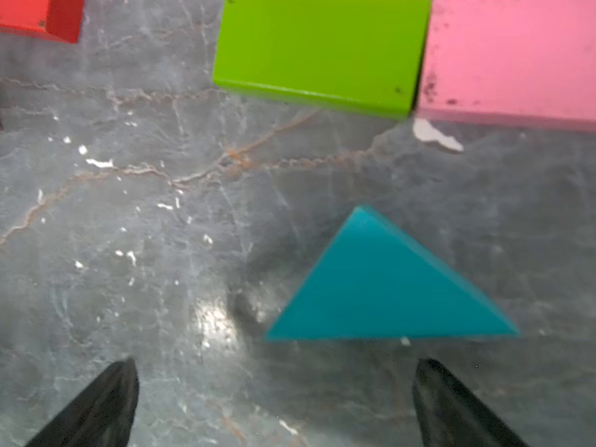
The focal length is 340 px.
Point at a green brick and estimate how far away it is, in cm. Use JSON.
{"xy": [328, 48], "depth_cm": 9.6}
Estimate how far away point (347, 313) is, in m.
0.081
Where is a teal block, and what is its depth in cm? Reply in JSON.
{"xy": [378, 288], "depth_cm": 7.9}
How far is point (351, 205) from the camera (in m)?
0.109
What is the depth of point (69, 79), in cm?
14.4
